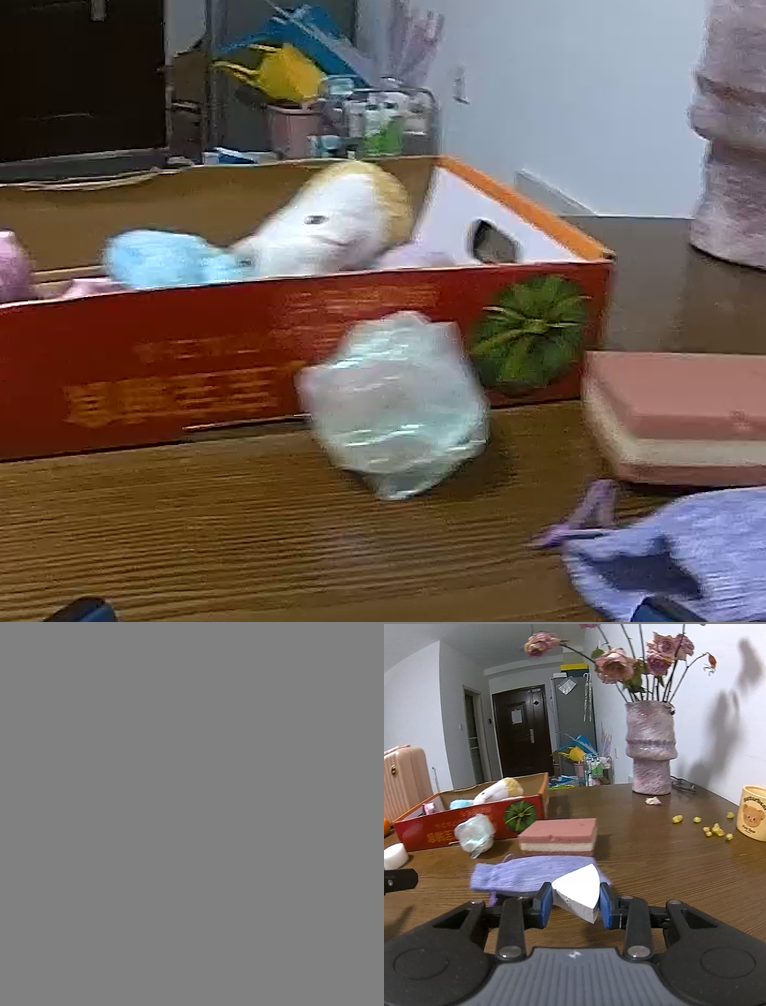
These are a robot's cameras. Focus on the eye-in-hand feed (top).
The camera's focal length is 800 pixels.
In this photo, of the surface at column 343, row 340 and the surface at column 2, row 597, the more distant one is the surface at column 343, row 340.
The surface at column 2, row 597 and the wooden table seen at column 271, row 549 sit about 0.096 metres from each other.
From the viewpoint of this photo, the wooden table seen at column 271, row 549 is 0.267 metres away.
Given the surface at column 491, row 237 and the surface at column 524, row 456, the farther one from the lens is the surface at column 491, row 237.
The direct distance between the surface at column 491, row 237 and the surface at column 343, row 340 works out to 0.171 metres.
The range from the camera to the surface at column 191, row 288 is 0.302 metres.
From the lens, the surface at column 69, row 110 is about 4.453 metres away.
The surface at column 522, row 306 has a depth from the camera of 0.346 metres.
